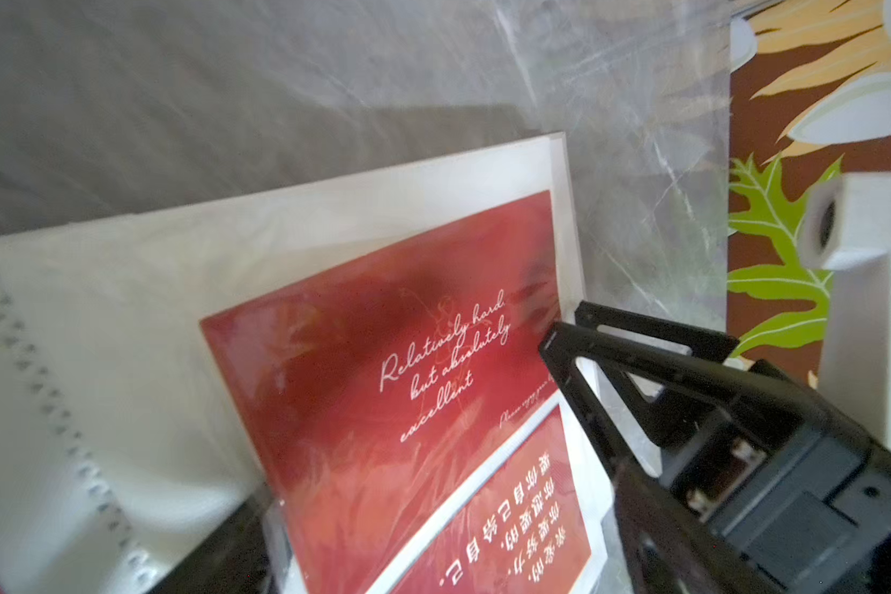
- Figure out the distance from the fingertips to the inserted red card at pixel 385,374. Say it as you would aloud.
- forty millimetres
